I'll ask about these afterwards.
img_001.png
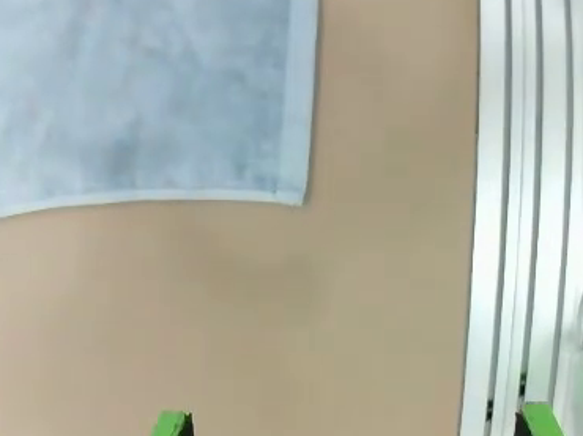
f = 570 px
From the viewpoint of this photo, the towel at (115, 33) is 390 millimetres away.
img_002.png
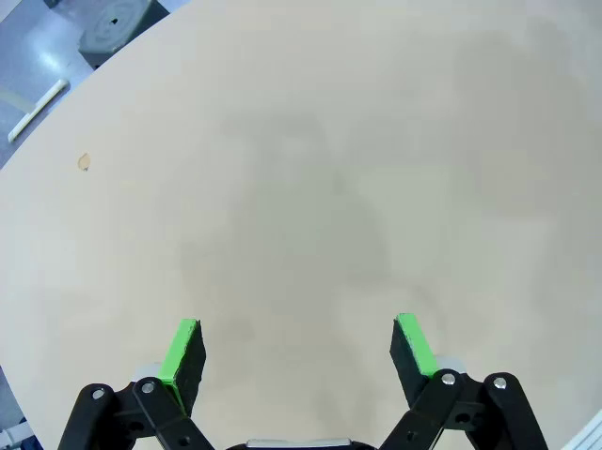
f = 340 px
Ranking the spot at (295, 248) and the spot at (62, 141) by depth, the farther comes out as the spot at (62, 141).
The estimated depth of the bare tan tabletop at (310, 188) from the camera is 258 millimetres.
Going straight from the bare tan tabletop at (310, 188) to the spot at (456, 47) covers 194 millimetres.
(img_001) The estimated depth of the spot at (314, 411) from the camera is 374 millimetres.
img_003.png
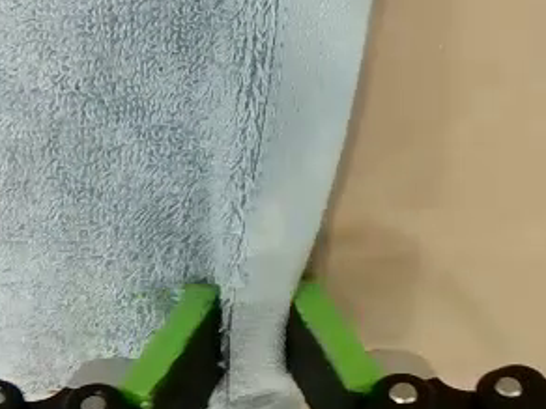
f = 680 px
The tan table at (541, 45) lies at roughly 131 millimetres from the camera.
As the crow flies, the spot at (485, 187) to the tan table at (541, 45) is 33 millimetres.
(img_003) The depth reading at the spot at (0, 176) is 139 millimetres.
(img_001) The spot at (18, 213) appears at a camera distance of 402 millimetres.
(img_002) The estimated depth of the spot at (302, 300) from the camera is 248 millimetres.
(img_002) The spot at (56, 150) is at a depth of 293 millimetres.
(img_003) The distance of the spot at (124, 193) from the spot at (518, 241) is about 89 millimetres.
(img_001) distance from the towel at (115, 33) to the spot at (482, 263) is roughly 359 millimetres
